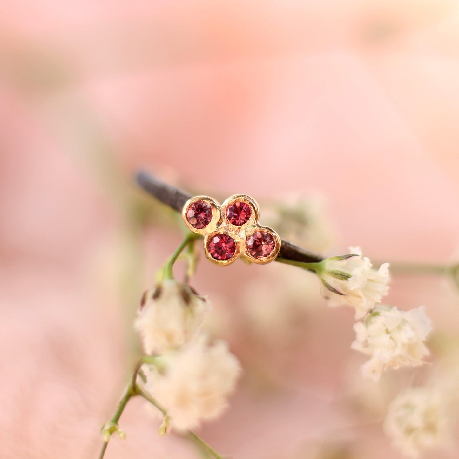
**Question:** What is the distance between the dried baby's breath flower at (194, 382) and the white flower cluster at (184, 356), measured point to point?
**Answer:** About 0.1 in.

